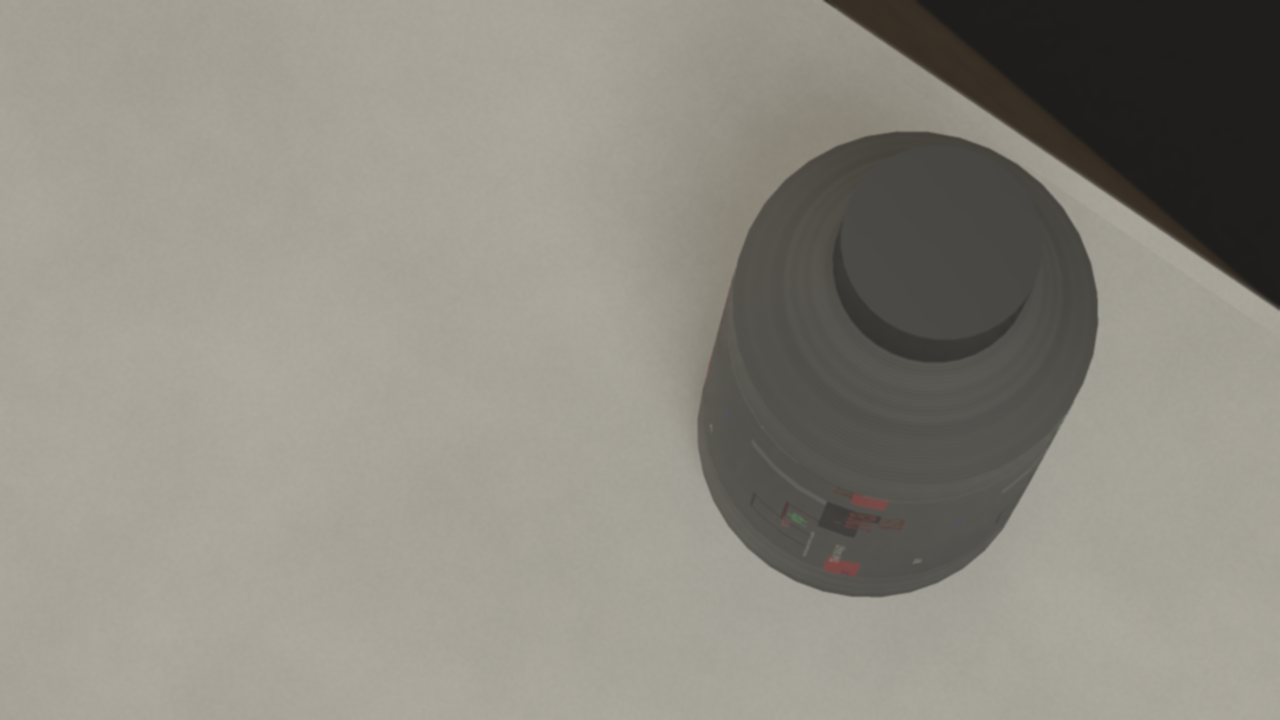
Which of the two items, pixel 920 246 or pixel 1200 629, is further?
pixel 1200 629

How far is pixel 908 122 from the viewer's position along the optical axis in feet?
2.911

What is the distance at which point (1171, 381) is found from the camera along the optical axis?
0.878m

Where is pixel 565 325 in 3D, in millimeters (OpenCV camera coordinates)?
(-13, -6, 874)

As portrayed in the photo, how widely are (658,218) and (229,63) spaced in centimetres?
7.8

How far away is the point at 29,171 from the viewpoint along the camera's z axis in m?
0.876

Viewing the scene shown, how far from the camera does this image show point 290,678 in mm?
856

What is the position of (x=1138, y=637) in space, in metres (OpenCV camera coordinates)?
(0.084, 0.047, 0.866)

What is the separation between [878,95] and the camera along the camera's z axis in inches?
34.97

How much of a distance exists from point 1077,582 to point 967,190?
0.124 meters

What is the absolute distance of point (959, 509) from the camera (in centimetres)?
81.0

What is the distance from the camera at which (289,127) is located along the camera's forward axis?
0.881 m

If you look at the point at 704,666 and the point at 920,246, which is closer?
the point at 920,246

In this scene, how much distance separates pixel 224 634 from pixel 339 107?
9.4cm

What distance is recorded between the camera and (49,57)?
881 mm

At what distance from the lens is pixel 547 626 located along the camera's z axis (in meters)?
0.861

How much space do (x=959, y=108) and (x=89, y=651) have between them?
176 mm

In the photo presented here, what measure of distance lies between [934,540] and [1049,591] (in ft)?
0.151

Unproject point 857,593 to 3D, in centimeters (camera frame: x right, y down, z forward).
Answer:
(3.6, 3.9, 86.2)

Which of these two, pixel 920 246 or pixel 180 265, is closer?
pixel 920 246

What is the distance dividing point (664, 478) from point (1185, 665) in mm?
93
